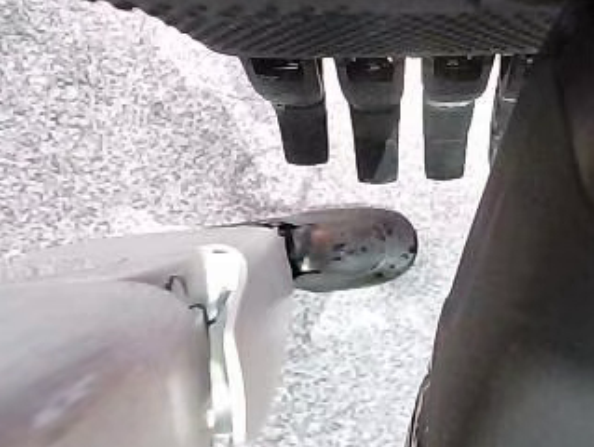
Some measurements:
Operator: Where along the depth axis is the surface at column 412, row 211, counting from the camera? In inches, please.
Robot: about 20.0 in
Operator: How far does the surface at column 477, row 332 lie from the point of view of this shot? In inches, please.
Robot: about 2.7 in
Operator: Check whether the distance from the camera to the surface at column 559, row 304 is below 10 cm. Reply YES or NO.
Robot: YES
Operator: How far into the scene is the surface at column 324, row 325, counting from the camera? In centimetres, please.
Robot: about 51.4 cm
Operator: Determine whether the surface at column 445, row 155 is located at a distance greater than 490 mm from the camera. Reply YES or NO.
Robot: NO
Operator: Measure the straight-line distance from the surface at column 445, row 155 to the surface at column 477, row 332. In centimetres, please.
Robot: about 14.6 cm
